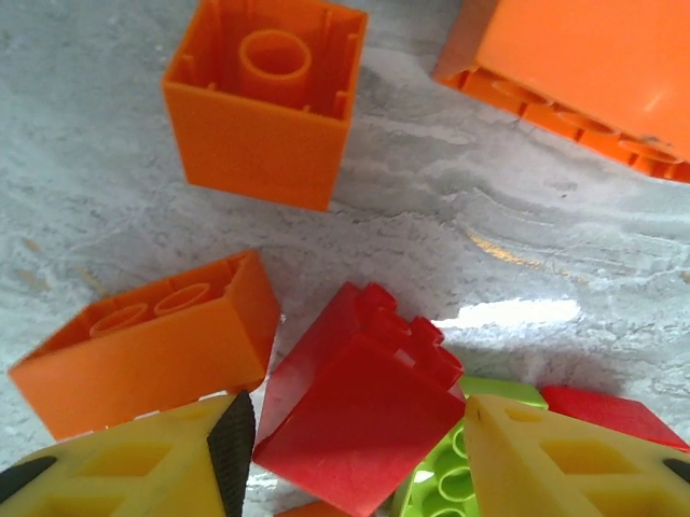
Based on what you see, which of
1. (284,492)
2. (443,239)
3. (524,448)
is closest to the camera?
(524,448)

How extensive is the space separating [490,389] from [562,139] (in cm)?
6.8

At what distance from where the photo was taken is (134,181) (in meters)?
0.103

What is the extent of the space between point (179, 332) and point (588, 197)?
10.3 centimetres

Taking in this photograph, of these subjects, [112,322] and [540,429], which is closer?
[540,429]

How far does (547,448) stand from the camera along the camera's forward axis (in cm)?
6.8

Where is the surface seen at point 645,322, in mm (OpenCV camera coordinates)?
(86, 18, 122)

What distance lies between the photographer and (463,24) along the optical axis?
0.085m

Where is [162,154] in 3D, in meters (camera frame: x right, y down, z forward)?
(-0.045, -0.025, 0.101)

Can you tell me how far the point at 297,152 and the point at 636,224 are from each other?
9.4 centimetres

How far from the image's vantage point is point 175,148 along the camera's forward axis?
0.331ft

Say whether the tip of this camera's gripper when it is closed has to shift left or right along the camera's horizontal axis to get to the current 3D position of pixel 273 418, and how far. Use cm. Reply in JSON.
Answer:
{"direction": "left", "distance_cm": 1.9}

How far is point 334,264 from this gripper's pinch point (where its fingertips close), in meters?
0.039

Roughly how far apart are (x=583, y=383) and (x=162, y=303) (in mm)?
121

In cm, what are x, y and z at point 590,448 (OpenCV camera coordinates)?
(3.9, 3.1, 6.8)

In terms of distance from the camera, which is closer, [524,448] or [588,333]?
[524,448]

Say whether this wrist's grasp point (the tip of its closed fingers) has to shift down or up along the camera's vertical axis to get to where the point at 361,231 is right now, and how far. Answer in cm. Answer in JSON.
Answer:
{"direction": "up", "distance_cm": 4.2}

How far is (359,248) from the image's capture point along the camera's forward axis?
0.364ft

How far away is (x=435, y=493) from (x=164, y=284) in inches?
3.90

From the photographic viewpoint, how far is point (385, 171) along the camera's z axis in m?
0.105

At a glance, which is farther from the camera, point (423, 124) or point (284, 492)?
point (284, 492)

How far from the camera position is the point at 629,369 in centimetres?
12.7

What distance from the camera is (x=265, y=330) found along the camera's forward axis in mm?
96

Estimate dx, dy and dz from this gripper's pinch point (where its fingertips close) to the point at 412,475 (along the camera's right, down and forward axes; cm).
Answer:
(1.7, 2.8, 2.9)

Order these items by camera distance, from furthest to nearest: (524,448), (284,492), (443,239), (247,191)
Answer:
(284,492), (443,239), (247,191), (524,448)

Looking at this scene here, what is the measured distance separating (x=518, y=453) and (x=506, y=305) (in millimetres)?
59

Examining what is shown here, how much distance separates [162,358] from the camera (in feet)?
0.273
